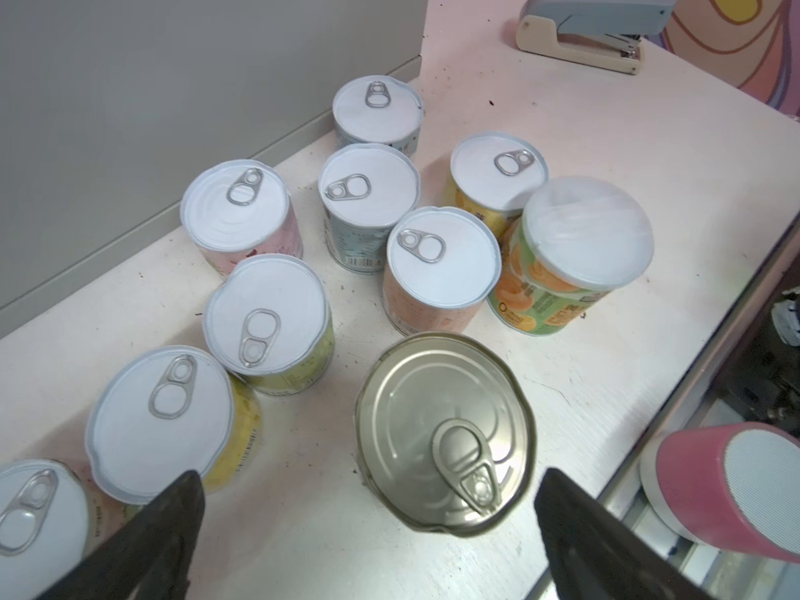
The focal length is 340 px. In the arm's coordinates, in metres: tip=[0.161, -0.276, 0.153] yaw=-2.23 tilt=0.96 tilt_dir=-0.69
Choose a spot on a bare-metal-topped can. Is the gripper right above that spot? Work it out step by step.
Bare-metal-topped can: pixel (444, 418)
Spot straight below the gripper: (356, 494)
Error right in the picture ~ 0.034 m
Error up in the picture ~ 0.025 m
Picture right, in the arm's axes = (cos(yaw), sin(yaw)) = (cos(-2.23), sin(-2.23)) = (-0.612, -0.790)
Picture up, in the arm's axes = (-sin(yaw), cos(yaw)) = (0.790, -0.612)
Move = error right * picture right + error up * picture up = 0.034 * (-0.612, -0.790) + 0.025 * (0.790, -0.612) = (-0.001, -0.042) m
New position = tip + move = (0.161, -0.276) + (-0.001, -0.042) = (0.160, -0.318) m
Length of the move = sqrt((-0.001)**2 + (-0.042)**2) = 0.042 m
Lined up (within 0.02 m)? 0.042 >= 0.02, so no
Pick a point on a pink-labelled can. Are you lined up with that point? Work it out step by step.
Pink-labelled can: pixel (238, 220)
Spot straight below the gripper: (356, 494)
Error right in the picture ~ -0.083 m
Error up in the picture ~ 0.156 m
Picture right, in the arm's axes = (cos(yaw), sin(yaw)) = (cos(-2.23), sin(-2.23)) = (-0.612, -0.790)
Picture up, in the arm's axes = (-sin(yaw), cos(yaw)) = (0.790, -0.612)
Move = error right * picture right + error up * picture up = -0.083 * (-0.612, -0.790) + 0.156 * (0.790, -0.612) = (0.174, -0.030) m
New position = tip + move = (0.161, -0.276) + (0.174, -0.030) = (0.335, -0.306) m
Length of the move = sqrt(0.174**2 + (-0.030)**2) = 0.177 m
Lined up (within 0.02 m)? 0.177 >= 0.02, so no
